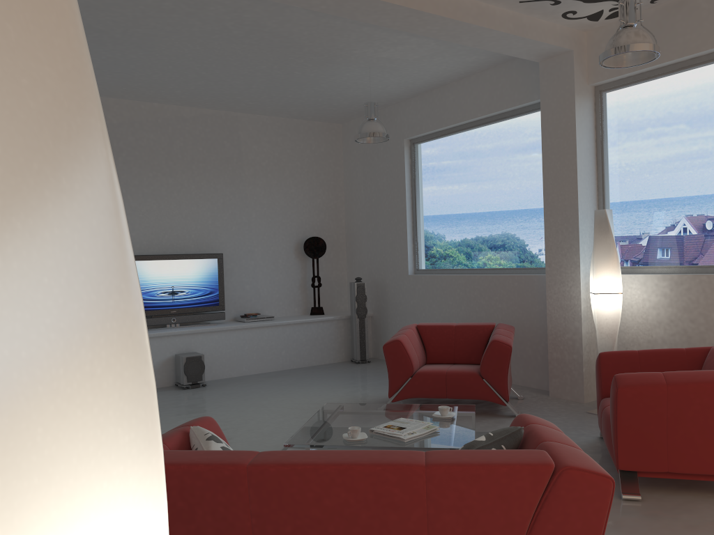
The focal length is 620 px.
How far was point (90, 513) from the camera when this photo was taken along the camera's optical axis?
468 mm

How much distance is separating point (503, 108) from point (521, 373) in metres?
2.88

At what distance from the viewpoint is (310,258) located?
910 cm

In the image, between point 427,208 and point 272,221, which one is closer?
point 427,208

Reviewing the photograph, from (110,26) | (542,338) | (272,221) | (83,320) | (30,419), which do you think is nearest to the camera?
(30,419)

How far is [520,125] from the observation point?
6723 mm

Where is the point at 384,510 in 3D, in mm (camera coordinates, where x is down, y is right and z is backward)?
(801, 91, -2039)

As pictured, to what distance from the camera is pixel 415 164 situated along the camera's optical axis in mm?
8208

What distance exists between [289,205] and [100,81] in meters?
3.01

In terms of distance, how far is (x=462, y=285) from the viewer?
7.37m

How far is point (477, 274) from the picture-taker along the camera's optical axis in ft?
23.5

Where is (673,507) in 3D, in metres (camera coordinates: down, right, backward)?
(1.31, 1.73, -3.38)

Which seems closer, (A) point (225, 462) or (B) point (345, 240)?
(A) point (225, 462)

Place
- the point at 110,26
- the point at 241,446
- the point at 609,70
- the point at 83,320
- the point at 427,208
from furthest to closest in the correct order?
the point at 427,208 > the point at 609,70 > the point at 110,26 > the point at 241,446 > the point at 83,320

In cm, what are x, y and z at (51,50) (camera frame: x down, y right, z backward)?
(-17, -24, -49)

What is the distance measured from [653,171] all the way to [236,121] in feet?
17.5

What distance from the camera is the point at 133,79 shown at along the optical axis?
6830 millimetres

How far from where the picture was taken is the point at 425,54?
6.35 metres

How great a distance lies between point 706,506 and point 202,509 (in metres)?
2.79

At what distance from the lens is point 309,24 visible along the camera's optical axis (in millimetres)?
5443

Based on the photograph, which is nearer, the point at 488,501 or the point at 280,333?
the point at 488,501

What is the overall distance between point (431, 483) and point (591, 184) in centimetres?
461

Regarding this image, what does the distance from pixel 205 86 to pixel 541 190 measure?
399 cm
